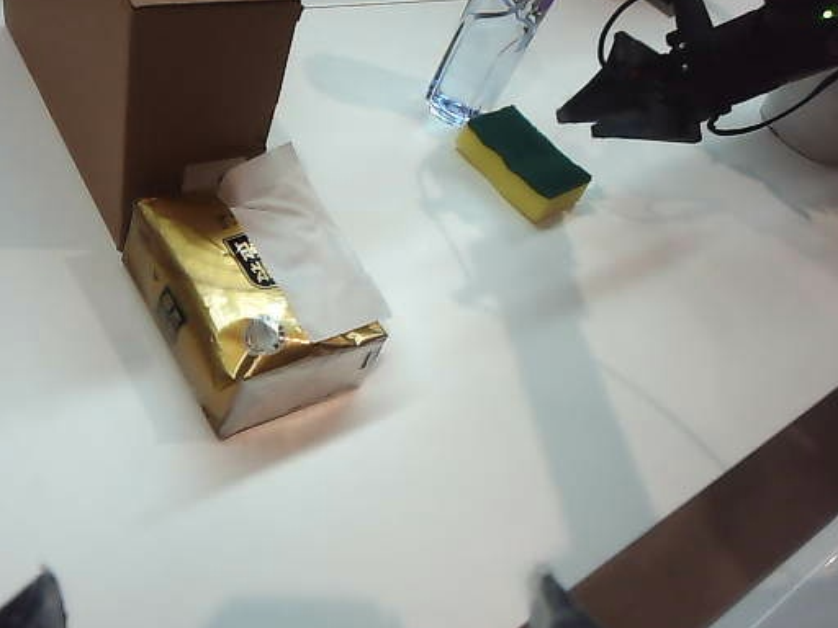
Q: After a quarter turn counterclockwise, is the tissue pack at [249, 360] below or above the sponge?
A: below
Q: If you widened the canvas to add room next to the sponge on the side away from the tissue pack, which edge would you extend, left or right?
A: right
Q: Sweeping your eyes across from the right edge, would the cardboard box at [151, 17] be seen after or before the midpoint?
A: after
